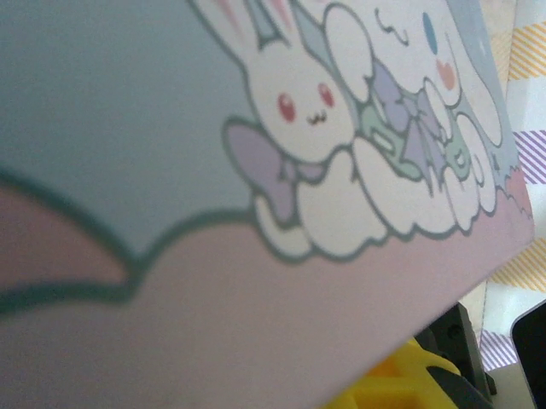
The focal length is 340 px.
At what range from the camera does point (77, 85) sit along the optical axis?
3.7 cm

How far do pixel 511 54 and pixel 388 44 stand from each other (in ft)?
2.220

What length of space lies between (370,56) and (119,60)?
0.157 ft

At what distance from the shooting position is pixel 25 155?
3.4 centimetres

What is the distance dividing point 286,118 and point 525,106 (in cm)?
68.0

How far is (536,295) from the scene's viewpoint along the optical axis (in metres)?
0.544

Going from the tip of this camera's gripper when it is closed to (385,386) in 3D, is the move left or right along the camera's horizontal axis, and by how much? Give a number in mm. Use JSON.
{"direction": "right", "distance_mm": 20}

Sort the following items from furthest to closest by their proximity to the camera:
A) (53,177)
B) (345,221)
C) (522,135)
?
(522,135)
(345,221)
(53,177)

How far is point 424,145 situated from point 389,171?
0.015m

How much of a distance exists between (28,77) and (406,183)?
2.45 inches

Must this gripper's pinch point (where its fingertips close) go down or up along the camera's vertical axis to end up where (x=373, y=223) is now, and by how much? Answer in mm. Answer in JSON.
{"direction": "up", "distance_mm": 32}

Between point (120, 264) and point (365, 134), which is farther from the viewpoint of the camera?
point (365, 134)

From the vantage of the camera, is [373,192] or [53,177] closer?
[53,177]

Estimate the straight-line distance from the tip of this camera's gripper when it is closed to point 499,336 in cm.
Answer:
66.0

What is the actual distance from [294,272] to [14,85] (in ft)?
0.132

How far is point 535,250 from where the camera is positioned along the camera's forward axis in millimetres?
545

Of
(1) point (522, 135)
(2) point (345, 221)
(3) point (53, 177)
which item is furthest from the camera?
(1) point (522, 135)

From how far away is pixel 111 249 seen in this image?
37mm

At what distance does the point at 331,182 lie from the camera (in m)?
0.055

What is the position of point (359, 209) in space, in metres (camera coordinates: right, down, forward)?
(0.016, 0.001, 0.058)

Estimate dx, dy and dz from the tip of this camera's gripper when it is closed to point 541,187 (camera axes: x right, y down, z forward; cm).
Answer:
(44.6, -6.4, 44.9)

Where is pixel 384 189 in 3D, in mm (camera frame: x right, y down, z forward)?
(22, -3, 62)

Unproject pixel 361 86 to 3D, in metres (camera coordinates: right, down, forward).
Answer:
(0.018, -0.023, 0.063)

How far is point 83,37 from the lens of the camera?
0.038 m

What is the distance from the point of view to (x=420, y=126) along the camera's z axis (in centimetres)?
7.3

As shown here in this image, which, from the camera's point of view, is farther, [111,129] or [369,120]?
[369,120]

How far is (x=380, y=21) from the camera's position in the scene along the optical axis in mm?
71
